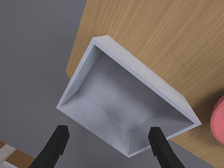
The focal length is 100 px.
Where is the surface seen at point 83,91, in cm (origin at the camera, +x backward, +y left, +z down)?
(-18.9, 5.2, 1.4)

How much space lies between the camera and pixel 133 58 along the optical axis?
5.08 inches

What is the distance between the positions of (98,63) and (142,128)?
0.13 meters

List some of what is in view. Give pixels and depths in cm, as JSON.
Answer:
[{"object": "bin", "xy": [123, 99], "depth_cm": 17.4}]

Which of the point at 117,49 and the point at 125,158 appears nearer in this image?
the point at 117,49

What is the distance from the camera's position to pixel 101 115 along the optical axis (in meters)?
0.19

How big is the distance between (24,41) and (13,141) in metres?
0.44

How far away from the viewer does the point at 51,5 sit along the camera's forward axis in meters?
0.14

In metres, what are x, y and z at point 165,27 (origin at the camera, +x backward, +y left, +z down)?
(-0.118, -0.062, -0.065)

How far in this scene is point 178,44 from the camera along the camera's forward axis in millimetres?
123

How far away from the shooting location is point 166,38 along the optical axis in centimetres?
12.3

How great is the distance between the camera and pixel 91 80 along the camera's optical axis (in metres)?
0.17

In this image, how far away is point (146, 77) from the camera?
10.4 cm

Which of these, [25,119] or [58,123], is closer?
[58,123]

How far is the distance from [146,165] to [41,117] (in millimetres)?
290

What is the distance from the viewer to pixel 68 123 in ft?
0.83

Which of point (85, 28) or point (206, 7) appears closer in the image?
point (206, 7)

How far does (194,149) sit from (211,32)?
0.652 feet
